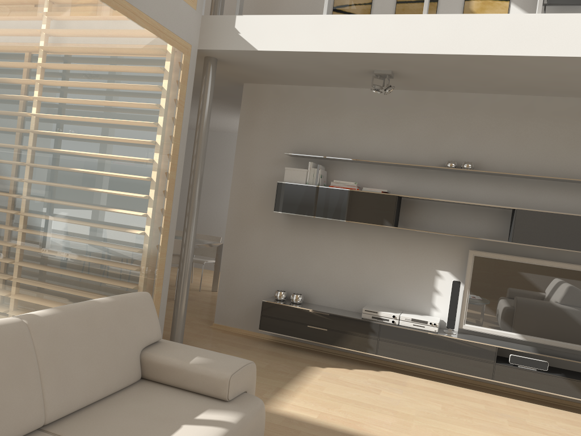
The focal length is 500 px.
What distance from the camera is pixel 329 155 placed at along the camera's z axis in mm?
5172

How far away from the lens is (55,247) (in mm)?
3181

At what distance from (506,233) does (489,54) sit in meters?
1.72

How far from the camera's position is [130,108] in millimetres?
3699

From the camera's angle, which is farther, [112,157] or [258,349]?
[258,349]

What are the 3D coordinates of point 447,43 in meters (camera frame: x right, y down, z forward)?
(1.18, -1.30, 3.76)

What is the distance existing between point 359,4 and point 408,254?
2560 mm

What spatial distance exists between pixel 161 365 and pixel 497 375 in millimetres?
3065

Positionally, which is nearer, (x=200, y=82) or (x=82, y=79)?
(x=82, y=79)

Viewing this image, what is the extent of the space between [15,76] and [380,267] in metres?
3.51

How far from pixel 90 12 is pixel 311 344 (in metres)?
3.60

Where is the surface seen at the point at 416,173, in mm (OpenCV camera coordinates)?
(1220, -433, 4886)

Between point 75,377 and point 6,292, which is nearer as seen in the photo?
point 75,377

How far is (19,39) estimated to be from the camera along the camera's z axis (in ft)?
9.01

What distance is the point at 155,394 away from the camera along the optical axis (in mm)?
2462

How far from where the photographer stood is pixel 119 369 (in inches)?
95.9

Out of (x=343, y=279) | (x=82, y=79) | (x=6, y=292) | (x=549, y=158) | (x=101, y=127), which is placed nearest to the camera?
(x=6, y=292)

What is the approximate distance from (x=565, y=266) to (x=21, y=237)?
4.22 meters

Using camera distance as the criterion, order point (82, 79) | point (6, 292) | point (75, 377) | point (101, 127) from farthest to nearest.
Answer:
point (101, 127), point (82, 79), point (6, 292), point (75, 377)

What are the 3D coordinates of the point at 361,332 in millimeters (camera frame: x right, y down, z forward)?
(669, 1074, 4725)

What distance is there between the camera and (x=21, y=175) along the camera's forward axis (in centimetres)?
288

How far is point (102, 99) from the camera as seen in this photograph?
3411mm

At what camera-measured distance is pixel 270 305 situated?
16.5 ft
